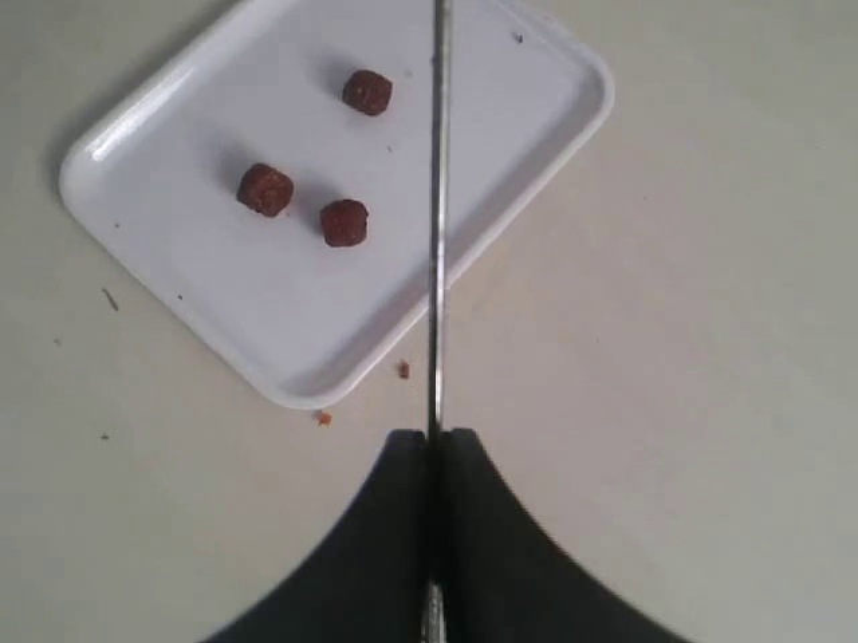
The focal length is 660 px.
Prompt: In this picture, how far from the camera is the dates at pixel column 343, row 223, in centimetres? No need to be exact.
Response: The camera sees the dates at pixel column 343, row 223 at a depth of 34 centimetres.

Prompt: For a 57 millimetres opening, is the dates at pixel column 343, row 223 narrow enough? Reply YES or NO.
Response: YES

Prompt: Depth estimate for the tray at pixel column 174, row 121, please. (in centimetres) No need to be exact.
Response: The range from the camera to the tray at pixel column 174, row 121 is 36 centimetres.

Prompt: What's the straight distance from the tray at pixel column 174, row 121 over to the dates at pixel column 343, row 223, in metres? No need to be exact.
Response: The direct distance between the tray at pixel column 174, row 121 and the dates at pixel column 343, row 223 works out to 0.11 metres.

